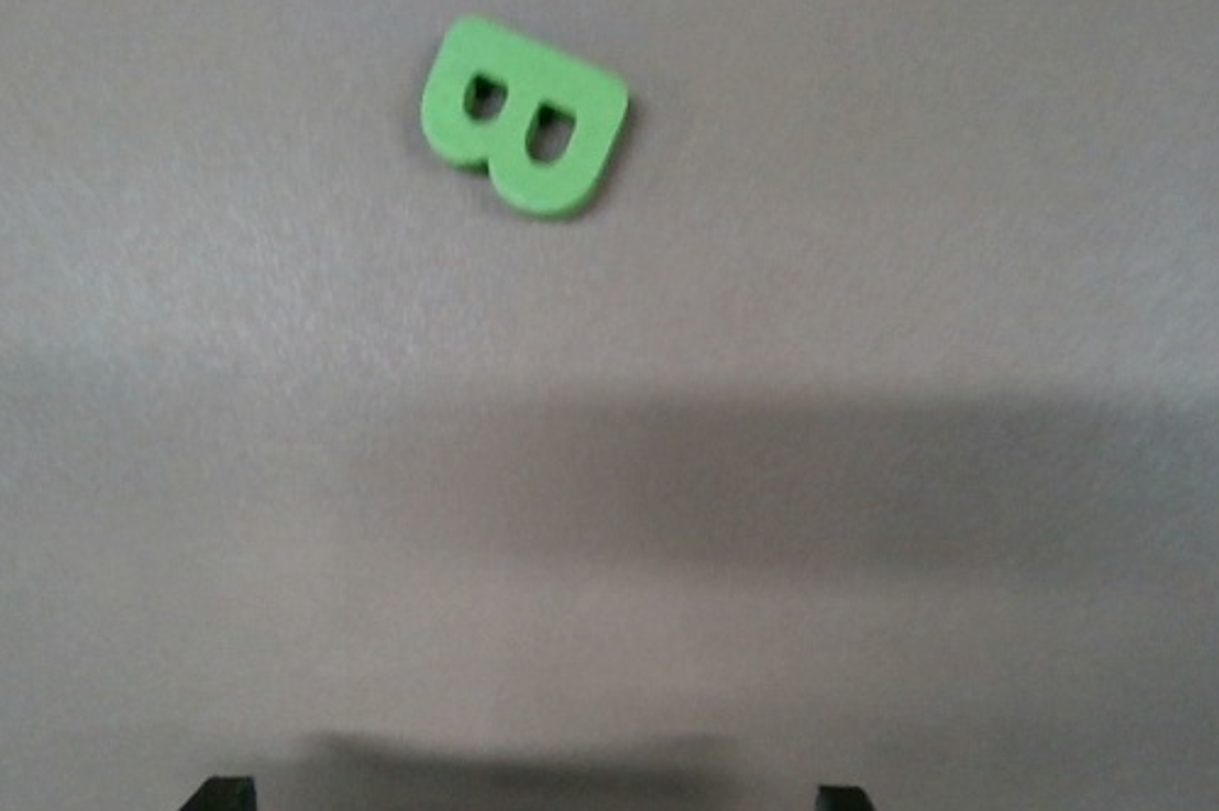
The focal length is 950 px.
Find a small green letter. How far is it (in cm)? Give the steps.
Location: (482, 57)
Opposite edges: (428, 82), (607, 159)
Span in pixels = sqrt((607 - 428)**2 + (159 - 82)**2) = 195 px
Actual span ~ 3.1 cm
Depth = focal length * actual span / span in pixels = 950 * 3.1 / 195 = 15.1 cm
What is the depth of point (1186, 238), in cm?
15.7
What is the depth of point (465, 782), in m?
0.169
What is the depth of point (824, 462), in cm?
16.2
